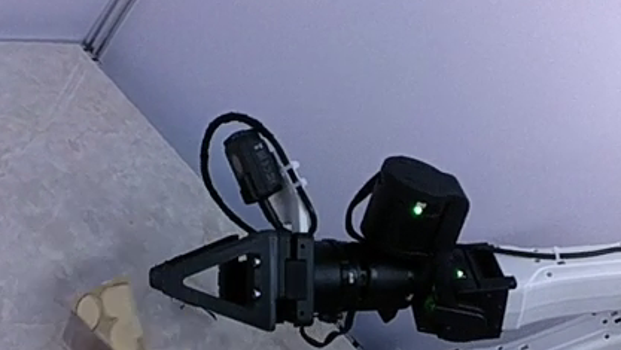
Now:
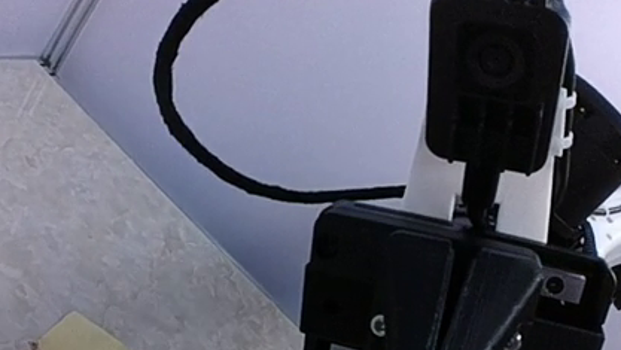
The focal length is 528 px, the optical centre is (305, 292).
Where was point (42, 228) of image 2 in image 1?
[84, 212]
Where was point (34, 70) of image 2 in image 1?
[77, 55]
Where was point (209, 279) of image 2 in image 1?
hidden
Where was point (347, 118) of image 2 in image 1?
[389, 117]
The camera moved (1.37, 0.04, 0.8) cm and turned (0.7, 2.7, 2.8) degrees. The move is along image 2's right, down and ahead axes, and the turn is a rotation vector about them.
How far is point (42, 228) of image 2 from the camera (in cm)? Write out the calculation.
Match in image 1: (84, 212)
Lens distortion: too large to triangulate
Estimated depth ≈ 50.9 cm
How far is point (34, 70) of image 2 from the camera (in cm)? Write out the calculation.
Match in image 1: (77, 55)
Lens distortion: too large to triangulate
Estimated depth ≈ 70.0 cm
